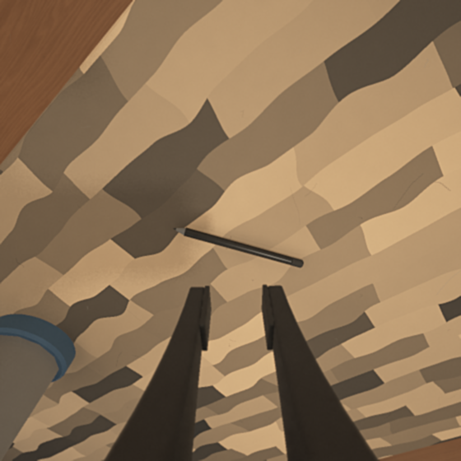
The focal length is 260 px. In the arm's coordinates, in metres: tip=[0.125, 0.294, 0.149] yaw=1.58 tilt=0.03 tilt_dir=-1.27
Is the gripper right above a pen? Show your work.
Pen: at (240, 247)
Where the gripper would land: (237, 212)
Gap right in the image ≈ 0.003 m
Gap up in the image ≈ -0.027 m
Image right, in the arm's axes = (cos(yaw), sin(yaw)) = (cos(1.58), sin(1.58)) = (-0.009, 1.000)
Image up, in the arm's axes = (-sin(yaw), cos(yaw)) = (-1.000, -0.009)
Move = gap right × image right + gap up × image up = 0.003 × (-0.009, 1.000) + (-0.027) × (-1.000, -0.009) = (0.027, 0.003) m
Goal = tip + move = (0.125, 0.294) + (0.027, 0.003) = (0.152, 0.297) m
Distance to move = √(0.027² + 0.003²) = 0.027 m
Lined up (within 0.02 m)? 0.027 ≥ 0.02, so no
